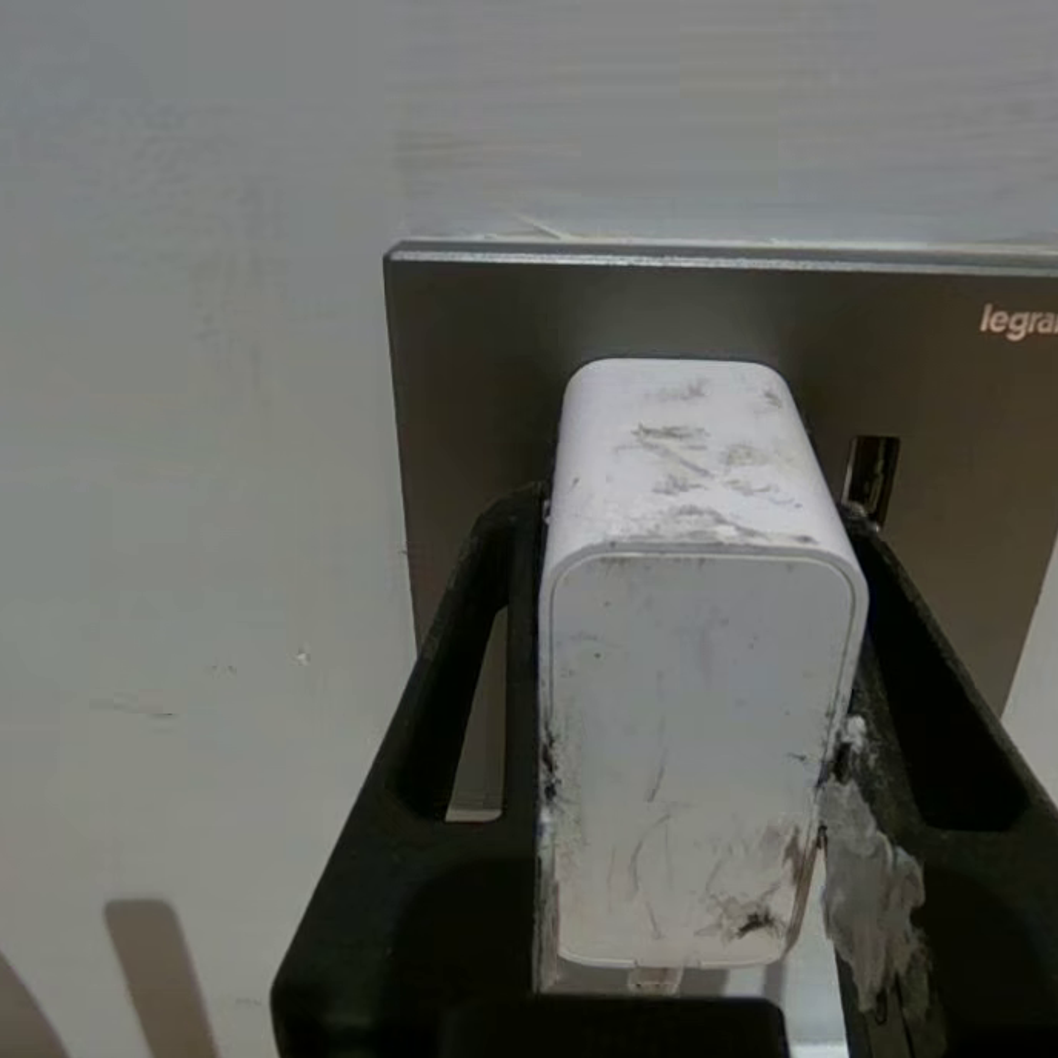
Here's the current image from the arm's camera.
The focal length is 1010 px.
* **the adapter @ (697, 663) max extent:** 3 inches
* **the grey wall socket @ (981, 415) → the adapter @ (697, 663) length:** 2 inches
